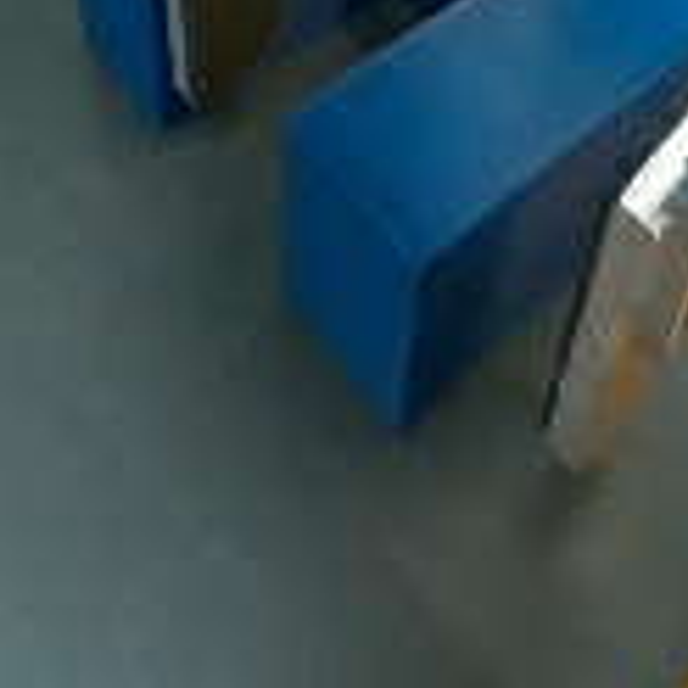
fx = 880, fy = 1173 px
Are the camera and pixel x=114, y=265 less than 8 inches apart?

yes

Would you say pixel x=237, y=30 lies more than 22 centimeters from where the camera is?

no

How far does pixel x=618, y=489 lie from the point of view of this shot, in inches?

~5.5 inches

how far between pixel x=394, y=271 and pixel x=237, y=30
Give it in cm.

~7.1 centimeters

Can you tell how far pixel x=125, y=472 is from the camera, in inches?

~5.3 inches

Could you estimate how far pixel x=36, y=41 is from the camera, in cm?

~18.6 centimeters

